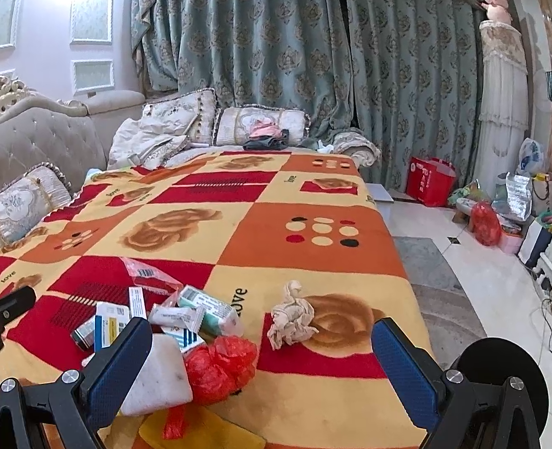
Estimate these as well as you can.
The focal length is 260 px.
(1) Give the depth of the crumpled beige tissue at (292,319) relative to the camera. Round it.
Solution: 28 cm
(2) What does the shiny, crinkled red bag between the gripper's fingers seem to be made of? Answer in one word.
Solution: Plastic
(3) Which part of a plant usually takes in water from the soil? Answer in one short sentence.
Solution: The roots usually take in water from the soil.
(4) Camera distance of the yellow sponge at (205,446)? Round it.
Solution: 14 cm
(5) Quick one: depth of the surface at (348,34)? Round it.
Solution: 162 cm
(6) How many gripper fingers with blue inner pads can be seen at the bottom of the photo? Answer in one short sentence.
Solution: There are two gripper fingers with blue inner pads.
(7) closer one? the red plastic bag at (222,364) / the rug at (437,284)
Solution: the red plastic bag
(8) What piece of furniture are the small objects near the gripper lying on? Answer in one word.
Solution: Bed
